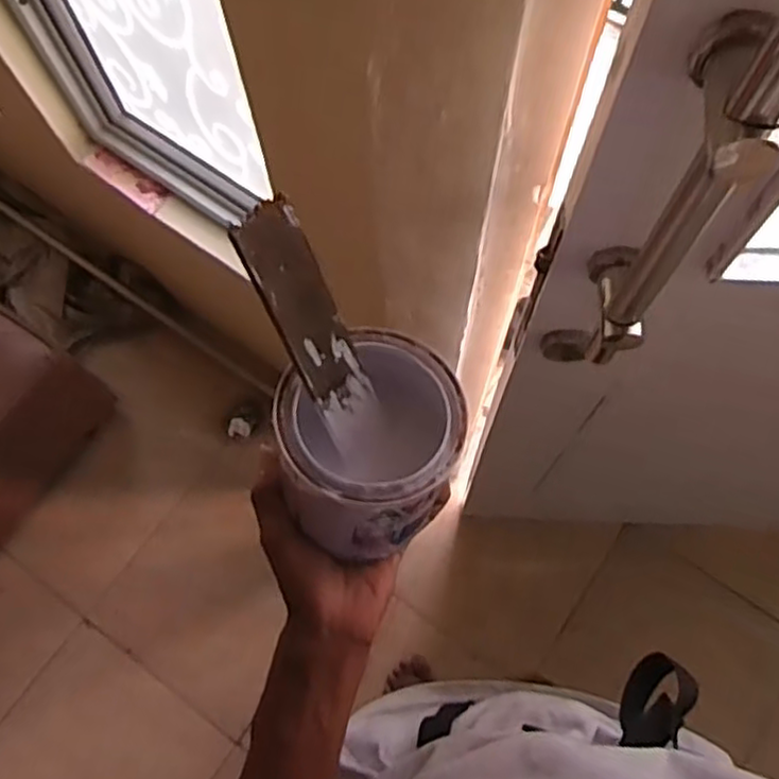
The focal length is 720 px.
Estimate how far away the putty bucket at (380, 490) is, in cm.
43.1
